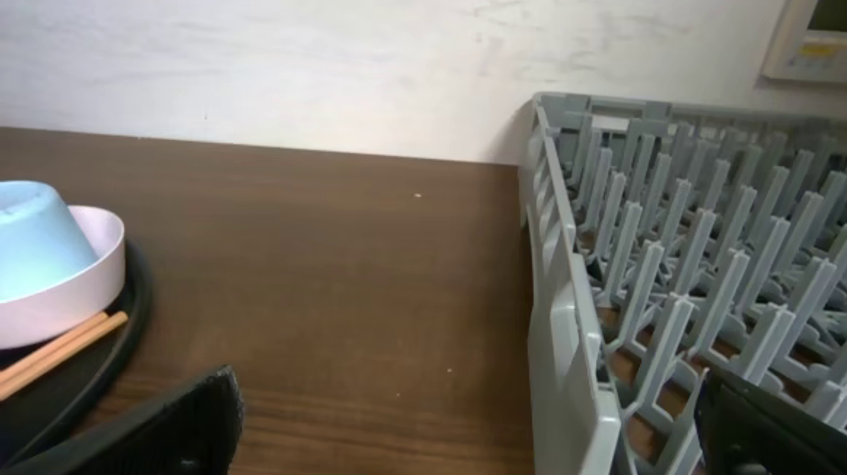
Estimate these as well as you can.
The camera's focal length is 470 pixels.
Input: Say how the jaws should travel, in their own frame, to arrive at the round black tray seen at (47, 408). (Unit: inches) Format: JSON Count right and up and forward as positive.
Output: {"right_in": -9.6, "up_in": -5.7, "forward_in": 5.1}
